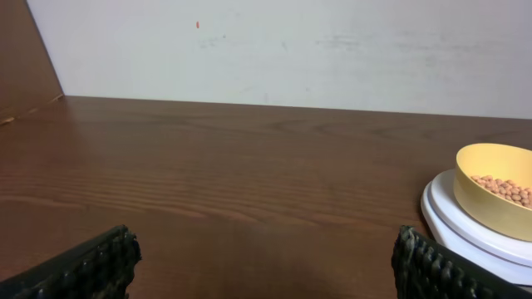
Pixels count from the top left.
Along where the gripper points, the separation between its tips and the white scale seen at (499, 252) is 11.2 centimeters.
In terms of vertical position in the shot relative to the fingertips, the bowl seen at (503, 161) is further up.
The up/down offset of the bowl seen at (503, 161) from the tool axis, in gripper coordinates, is 7.9 centimeters down.
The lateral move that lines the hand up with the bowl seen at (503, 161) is 27.8 centimeters to the right.
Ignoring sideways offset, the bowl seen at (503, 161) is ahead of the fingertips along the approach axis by 20.7 centimeters.
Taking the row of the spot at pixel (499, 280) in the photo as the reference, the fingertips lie above it.
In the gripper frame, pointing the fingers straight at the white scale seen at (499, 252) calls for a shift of 21.8 centimeters to the right and 12.4 centimeters down.
